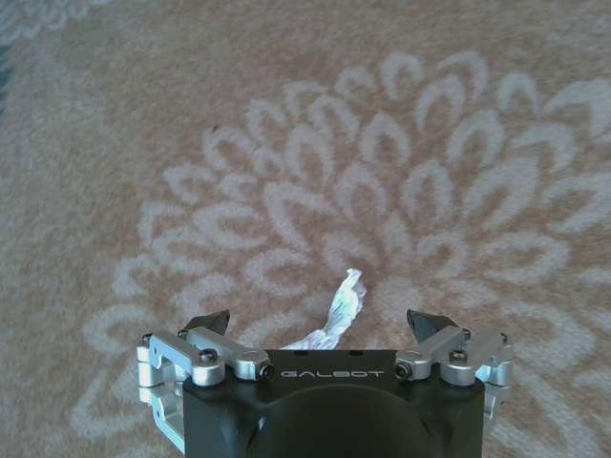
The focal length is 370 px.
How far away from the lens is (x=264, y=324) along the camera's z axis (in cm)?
25.4

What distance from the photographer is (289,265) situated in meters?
0.269

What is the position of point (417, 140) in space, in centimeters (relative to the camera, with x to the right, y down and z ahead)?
(9.3, -7.3, 29.5)

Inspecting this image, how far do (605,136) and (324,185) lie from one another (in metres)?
0.207

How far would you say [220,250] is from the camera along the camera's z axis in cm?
28.2

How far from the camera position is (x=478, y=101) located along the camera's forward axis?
29.9 cm

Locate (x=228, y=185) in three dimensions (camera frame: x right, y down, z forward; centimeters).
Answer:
(-5.8, -3.9, 30.6)

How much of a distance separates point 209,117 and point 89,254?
0.157 m

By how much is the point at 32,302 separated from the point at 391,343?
0.903 feet

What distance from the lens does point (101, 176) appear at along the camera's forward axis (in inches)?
13.23

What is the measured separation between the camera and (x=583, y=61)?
296 millimetres

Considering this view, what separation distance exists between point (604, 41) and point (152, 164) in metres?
0.392

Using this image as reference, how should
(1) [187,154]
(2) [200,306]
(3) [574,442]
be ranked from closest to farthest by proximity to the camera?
(3) [574,442] < (2) [200,306] < (1) [187,154]

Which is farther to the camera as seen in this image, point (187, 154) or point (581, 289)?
point (187, 154)

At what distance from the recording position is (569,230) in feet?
0.805

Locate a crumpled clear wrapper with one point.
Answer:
(340, 308)

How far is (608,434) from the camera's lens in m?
0.198
